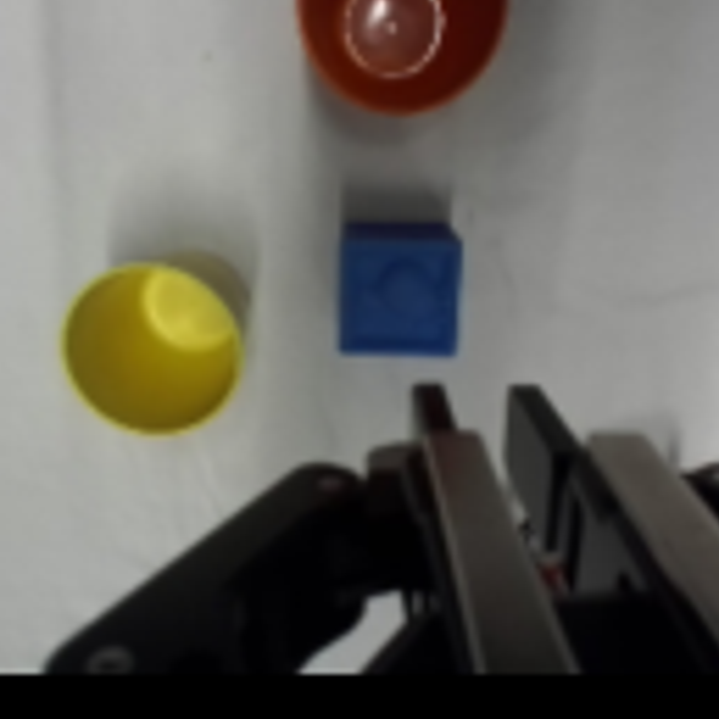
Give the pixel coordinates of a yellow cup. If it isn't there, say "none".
(153, 348)
